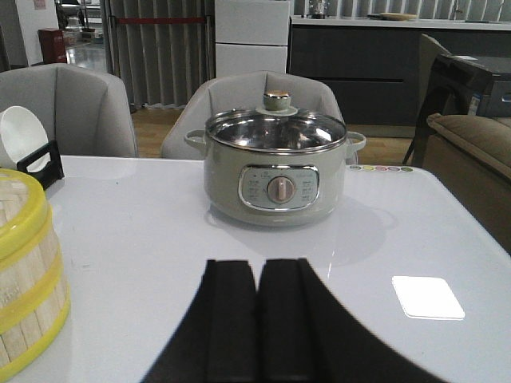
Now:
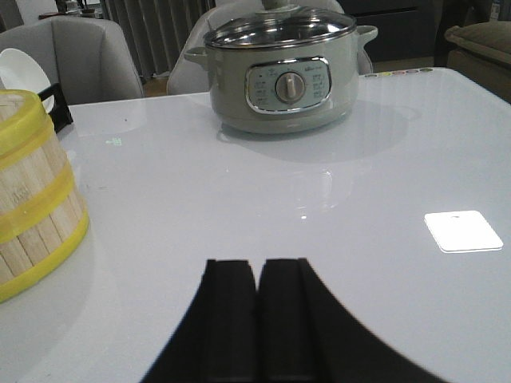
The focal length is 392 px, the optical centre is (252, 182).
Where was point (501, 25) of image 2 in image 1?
[478, 121]
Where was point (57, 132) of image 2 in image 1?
[46, 190]
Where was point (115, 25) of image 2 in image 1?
[118, 82]
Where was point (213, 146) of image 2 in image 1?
[200, 229]
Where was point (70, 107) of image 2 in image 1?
[63, 158]
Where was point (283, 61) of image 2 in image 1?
[276, 165]
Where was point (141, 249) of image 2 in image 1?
[119, 350]
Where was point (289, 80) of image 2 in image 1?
[281, 183]
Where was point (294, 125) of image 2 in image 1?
[280, 222]
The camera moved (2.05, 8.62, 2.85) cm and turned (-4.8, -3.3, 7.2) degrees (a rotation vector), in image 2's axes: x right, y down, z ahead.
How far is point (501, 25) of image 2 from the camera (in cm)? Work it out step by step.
Same point in image 1: (478, 121)
Lens distortion: small
Without the rotation = (478, 121) rotated by (4.8, 3.3, -7.2) degrees = (502, 53)
Shift in y = 53 - 25 = 28 px
Pixels from centre = 53 - 182 = -129 px
Depth = (focal length * move down - pixels from centre * move ahead) / shift = (392 * 8.62 - (-129) * 2.85) / 28 = (3379.04 - (-367.65)) / 28 = 3746.69 / 28 = 133.8 cm
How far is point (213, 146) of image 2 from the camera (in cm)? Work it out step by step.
Same point in image 1: (200, 229)
Lens distortion: small
Without the rotation = (200, 229) rotated by (4.8, 3.3, -7.2) degrees = (227, 200)
Shift in y = 200 - 146 = 54 px
Pixels from centre = 200 - 182 = 18 px
Depth = (focal length * move down - pixels from centre * move ahead) / shift = (392 * 8.62 - 18 * 2.85) / 54 = (3379.04 - 51.3) / 54 = 3327.74 / 54 = 61.6 cm
